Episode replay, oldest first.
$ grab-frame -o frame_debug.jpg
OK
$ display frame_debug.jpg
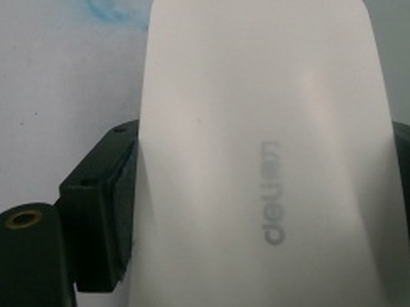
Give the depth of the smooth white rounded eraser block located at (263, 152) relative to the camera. Approx. 8.4 cm
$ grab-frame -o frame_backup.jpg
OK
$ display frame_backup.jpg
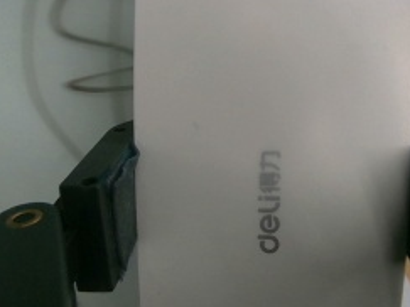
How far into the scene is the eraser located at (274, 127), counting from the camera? Approx. 7.9 cm
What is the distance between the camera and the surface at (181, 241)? Approx. 8.6 cm
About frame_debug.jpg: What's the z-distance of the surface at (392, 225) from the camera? Approx. 8.1 cm
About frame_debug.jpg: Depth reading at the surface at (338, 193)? Approx. 8.2 cm
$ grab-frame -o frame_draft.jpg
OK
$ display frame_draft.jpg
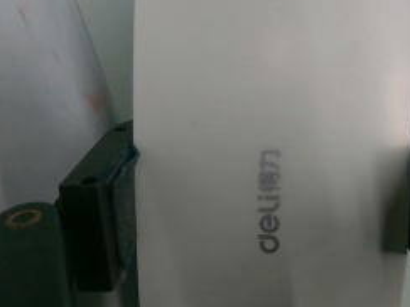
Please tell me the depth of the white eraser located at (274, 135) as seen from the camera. Approx. 8.0 cm
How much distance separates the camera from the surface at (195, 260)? Approx. 8.7 cm
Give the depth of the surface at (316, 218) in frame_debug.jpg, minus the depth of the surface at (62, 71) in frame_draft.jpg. -3.0 cm
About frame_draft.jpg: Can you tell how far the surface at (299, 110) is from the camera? Approx. 7.9 cm
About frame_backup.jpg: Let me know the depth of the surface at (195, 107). Approx. 8.1 cm
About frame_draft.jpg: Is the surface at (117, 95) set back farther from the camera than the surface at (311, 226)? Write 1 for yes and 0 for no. 1
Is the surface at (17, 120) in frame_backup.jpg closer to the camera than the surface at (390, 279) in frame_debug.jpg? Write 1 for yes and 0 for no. 0
